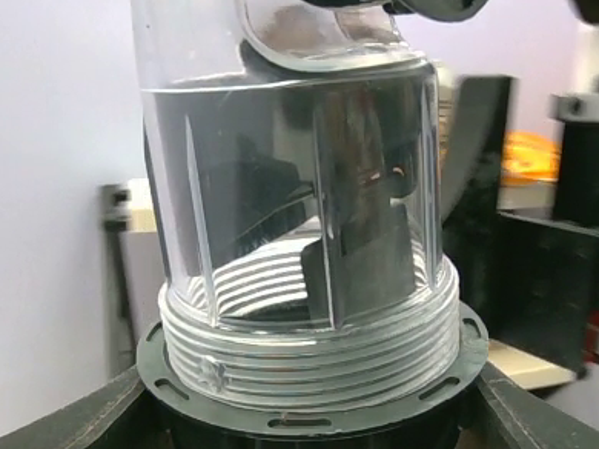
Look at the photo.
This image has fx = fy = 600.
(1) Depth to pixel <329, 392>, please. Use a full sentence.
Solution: Seen from the camera, pixel <329, 392> lies at a depth of 9.1 cm.
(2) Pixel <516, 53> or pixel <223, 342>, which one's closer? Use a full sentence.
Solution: Between pixel <223, 342> and pixel <516, 53>, the one more in the foreground is pixel <223, 342>.
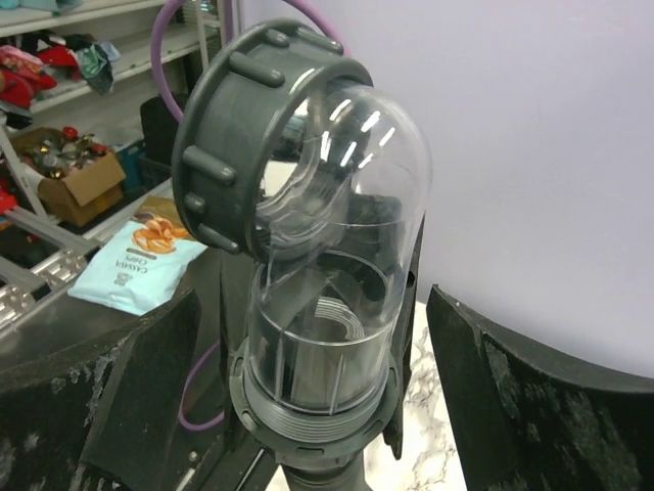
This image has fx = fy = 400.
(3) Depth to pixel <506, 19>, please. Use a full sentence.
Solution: Seen from the camera, pixel <506, 19> lies at a depth of 49.4 cm.
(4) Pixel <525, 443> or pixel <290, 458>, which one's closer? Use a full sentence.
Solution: Between pixel <290, 458> and pixel <525, 443>, the one more in the foreground is pixel <525, 443>.
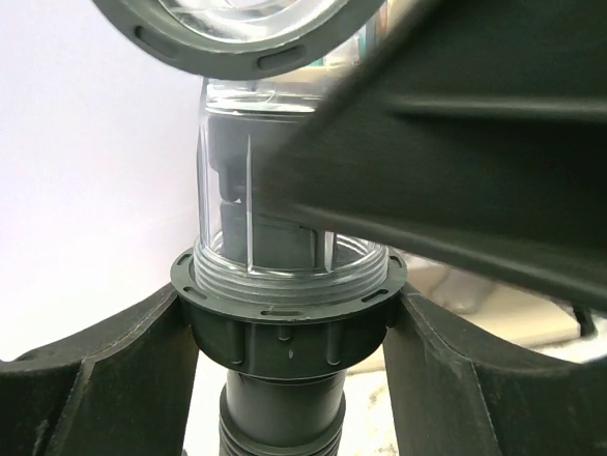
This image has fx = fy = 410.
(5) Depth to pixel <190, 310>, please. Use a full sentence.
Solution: Seen from the camera, pixel <190, 310> lies at a depth of 11.1 cm.
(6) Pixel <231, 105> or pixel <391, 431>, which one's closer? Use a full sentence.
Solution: Between pixel <391, 431> and pixel <231, 105>, the one more in the foreground is pixel <231, 105>.
